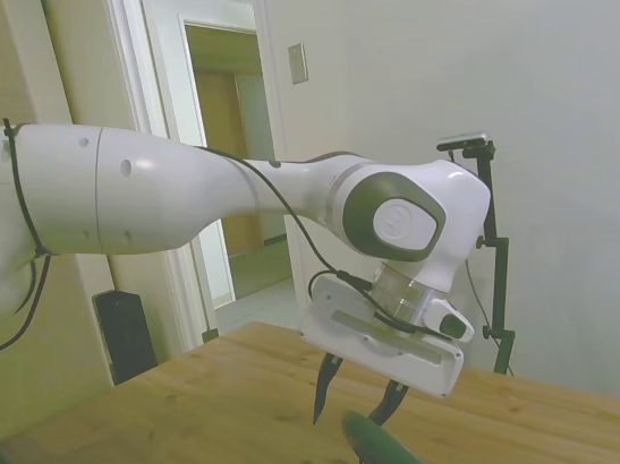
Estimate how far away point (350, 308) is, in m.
0.52
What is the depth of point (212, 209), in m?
0.43
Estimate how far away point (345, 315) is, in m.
0.52
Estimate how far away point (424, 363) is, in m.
0.52
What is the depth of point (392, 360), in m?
0.53
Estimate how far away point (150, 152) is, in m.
0.36
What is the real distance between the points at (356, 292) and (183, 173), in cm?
24.6
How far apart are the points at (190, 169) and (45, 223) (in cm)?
11.9
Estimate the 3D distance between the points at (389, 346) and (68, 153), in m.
0.38
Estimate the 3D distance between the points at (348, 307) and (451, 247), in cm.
13.4
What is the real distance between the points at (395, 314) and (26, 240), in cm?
35.1
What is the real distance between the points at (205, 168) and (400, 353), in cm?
30.1
